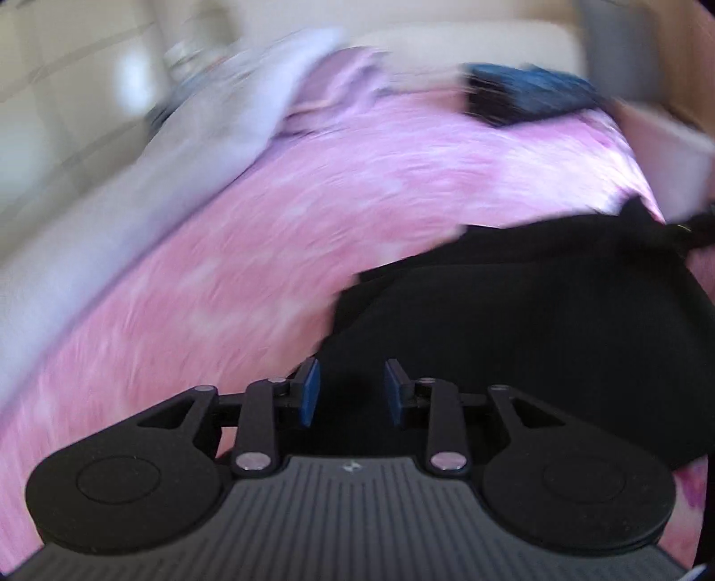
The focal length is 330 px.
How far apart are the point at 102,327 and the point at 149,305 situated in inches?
3.58

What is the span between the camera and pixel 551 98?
536 millimetres

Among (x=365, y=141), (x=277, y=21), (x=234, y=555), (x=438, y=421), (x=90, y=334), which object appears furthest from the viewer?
(x=277, y=21)

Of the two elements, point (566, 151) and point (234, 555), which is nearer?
point (234, 555)

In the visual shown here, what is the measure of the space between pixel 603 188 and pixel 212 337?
519mm

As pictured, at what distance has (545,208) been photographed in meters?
0.342

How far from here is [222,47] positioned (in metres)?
1.253

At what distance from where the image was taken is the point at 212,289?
37.5 centimetres

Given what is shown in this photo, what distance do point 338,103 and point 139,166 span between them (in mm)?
518

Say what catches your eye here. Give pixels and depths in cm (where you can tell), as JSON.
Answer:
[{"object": "black garment", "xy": [527, 322]}, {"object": "pink floral bedspread", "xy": [312, 214], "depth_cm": 45.5}]

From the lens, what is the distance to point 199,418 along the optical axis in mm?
76

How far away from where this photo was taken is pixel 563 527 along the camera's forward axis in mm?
34

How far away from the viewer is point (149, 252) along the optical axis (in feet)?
1.650

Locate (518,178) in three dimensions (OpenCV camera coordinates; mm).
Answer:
(232, -151, 407)

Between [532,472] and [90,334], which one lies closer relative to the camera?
[532,472]

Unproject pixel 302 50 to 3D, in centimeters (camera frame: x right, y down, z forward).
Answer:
(-13.3, -63.4, 72.8)

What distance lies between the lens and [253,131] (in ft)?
2.197

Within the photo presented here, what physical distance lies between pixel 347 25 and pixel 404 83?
1.301 ft
